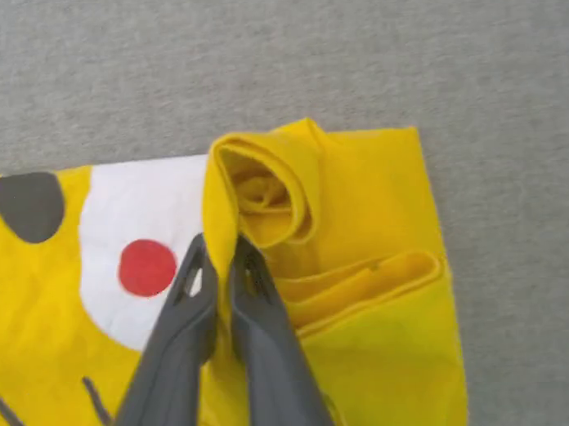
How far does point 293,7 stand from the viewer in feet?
0.50

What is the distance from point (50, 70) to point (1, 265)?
0.08 meters

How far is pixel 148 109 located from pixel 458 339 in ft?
0.43

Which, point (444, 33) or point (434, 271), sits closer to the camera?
point (434, 271)

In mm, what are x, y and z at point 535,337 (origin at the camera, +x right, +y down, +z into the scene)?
(83, 42, 149)

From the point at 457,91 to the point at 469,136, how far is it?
1.7 centimetres

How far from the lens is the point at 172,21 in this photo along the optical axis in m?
0.15

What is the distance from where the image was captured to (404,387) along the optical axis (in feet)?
0.42

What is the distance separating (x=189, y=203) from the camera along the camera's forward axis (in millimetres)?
137

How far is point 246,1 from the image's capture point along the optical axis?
15.4 cm

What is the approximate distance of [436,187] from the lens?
14.9cm

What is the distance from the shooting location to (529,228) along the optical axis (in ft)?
0.49

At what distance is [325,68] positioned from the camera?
0.15 metres

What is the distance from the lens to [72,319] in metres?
0.13

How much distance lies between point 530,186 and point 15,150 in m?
0.19

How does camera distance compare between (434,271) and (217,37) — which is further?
(217,37)

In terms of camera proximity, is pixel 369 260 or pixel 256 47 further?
pixel 256 47

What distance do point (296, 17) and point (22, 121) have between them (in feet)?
0.38

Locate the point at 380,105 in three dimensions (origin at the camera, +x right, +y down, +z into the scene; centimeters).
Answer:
(3.4, -3.9, 15.0)

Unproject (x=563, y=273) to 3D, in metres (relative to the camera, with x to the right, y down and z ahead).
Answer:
(0.093, 0.020, 0.149)

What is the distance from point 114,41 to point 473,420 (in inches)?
7.57
